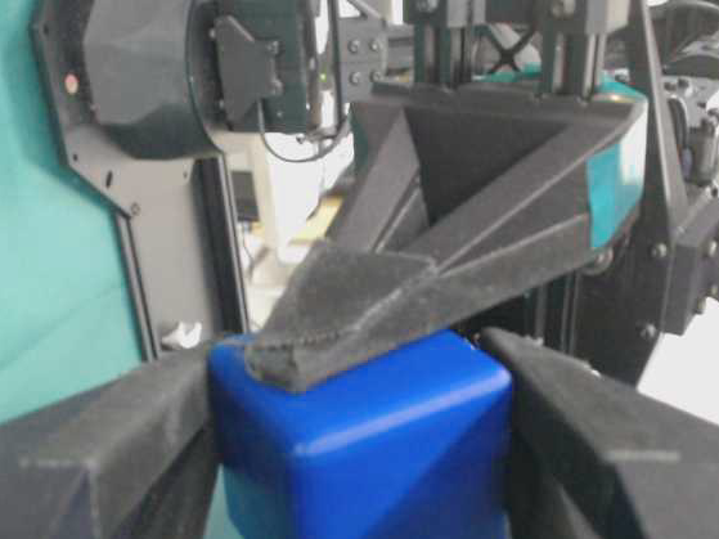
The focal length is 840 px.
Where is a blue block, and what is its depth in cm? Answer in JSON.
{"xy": [368, 476], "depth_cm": 12.2}
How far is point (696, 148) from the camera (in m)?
0.26
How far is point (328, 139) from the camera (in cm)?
55.2
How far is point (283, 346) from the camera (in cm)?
13.0
